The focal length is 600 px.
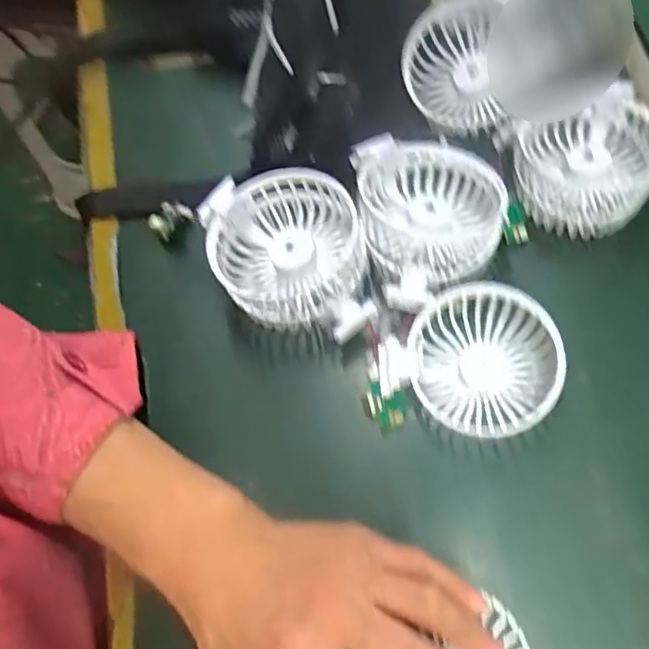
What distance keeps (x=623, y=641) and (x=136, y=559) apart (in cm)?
25.4

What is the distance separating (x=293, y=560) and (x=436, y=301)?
0.537ft

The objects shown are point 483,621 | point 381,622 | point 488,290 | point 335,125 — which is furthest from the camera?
point 335,125

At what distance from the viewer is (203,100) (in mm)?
480

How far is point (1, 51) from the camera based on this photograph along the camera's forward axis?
1002 millimetres

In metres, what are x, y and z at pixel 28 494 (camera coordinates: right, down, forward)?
(-0.138, 0.082, 0.311)

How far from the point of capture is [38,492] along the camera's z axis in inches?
12.16

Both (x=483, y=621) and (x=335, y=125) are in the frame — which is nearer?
(x=483, y=621)

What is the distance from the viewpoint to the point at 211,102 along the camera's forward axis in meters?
0.47

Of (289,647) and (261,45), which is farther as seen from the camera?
(261,45)

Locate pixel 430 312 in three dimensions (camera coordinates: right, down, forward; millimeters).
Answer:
(66, -7, 352)

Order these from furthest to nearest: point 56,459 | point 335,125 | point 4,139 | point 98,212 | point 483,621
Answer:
1. point 4,139
2. point 98,212
3. point 335,125
4. point 56,459
5. point 483,621

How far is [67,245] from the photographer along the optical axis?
1.38 metres

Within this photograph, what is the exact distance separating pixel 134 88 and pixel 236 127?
11.4cm

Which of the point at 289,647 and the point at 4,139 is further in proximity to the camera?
the point at 4,139

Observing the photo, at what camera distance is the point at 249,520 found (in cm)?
31.6

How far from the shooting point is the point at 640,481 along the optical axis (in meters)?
0.32

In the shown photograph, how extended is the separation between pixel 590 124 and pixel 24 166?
1.21m

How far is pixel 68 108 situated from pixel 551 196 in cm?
95.0

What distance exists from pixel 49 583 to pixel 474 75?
392 mm

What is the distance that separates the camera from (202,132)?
464 mm

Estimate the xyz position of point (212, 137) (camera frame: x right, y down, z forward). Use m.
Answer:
(-0.078, -0.137, 0.457)

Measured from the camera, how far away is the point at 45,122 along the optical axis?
1132 mm
